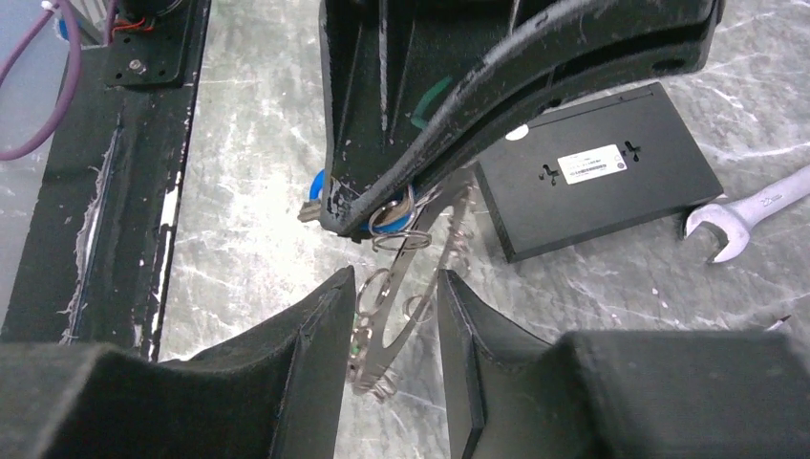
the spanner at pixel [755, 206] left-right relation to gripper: right
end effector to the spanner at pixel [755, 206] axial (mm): 128
